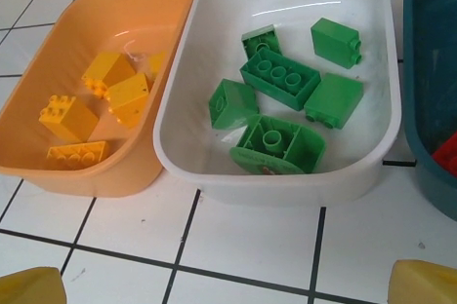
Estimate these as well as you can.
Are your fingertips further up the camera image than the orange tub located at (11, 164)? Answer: No.
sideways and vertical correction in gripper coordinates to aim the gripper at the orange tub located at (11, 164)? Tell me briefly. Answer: You'd move 181 millimeters to the left and 93 millimeters down.
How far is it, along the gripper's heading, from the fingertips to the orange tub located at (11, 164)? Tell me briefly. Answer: About 223 millimeters along the axis.
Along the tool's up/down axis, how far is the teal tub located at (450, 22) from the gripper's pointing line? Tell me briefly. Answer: Offset is 20 millimeters up.
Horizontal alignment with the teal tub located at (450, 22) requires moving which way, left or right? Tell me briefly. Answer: Easy: right.
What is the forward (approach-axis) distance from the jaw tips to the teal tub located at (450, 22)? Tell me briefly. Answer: Roughly 265 millimeters ahead of the tips.
